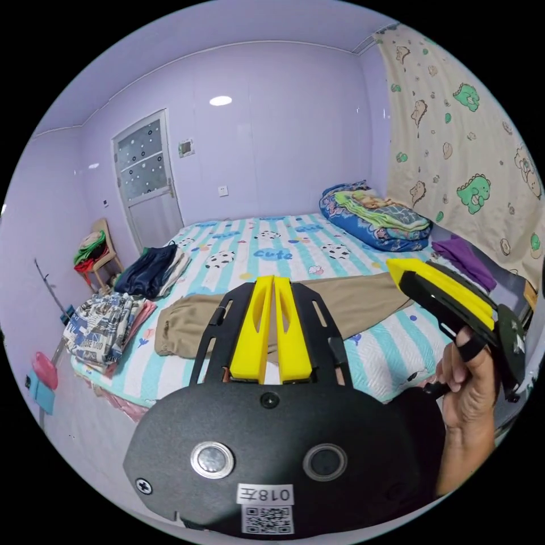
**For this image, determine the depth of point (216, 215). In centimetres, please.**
169.8 centimetres.

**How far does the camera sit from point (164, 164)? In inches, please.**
51.0 inches.

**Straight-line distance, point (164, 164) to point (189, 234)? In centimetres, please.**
97.9 centimetres.

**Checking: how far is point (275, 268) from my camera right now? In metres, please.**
0.833 metres.

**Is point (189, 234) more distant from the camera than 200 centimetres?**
No.

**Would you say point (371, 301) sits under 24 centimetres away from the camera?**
No.

